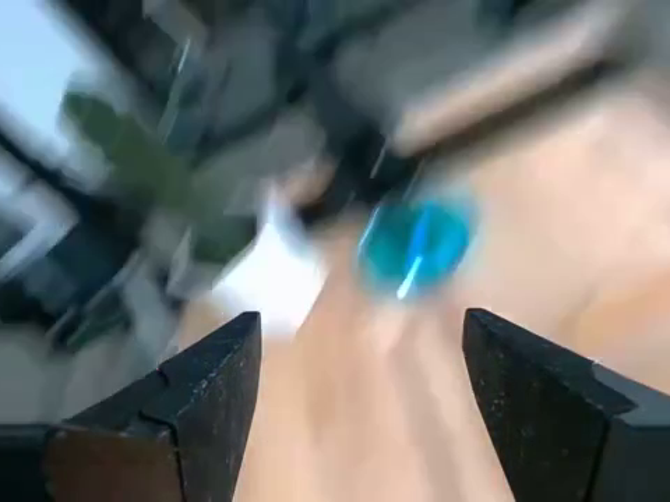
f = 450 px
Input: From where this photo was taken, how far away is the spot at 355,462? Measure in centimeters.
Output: Looks like 43.7 centimeters.
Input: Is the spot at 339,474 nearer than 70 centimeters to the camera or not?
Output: yes
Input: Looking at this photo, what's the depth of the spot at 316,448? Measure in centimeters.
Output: Looks like 46.3 centimeters.
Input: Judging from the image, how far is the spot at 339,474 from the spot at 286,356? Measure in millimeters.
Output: That's roughly 165 millimeters.
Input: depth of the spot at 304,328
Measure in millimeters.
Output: I'd estimate 577 millimeters.
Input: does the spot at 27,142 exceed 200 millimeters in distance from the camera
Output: yes
